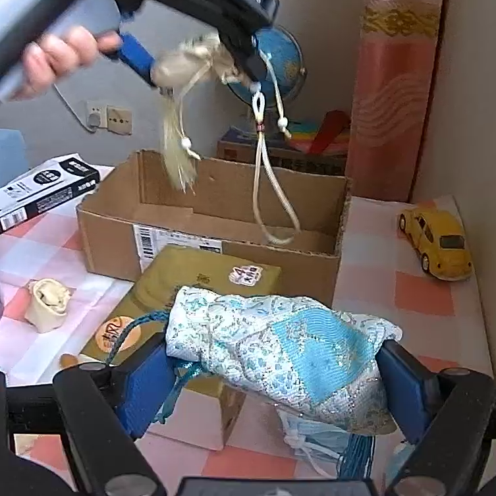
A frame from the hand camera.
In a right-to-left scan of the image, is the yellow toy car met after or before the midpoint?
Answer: before
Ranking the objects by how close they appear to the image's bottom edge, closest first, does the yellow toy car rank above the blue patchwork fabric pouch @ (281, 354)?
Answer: no
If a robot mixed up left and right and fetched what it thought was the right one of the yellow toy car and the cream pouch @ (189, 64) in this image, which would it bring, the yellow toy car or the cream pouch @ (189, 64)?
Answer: the cream pouch
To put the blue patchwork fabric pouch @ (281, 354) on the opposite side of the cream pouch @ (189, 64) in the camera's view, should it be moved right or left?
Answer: left
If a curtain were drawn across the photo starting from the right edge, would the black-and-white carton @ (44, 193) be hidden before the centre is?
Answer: no
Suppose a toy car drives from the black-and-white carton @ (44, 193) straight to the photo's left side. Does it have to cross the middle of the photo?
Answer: no
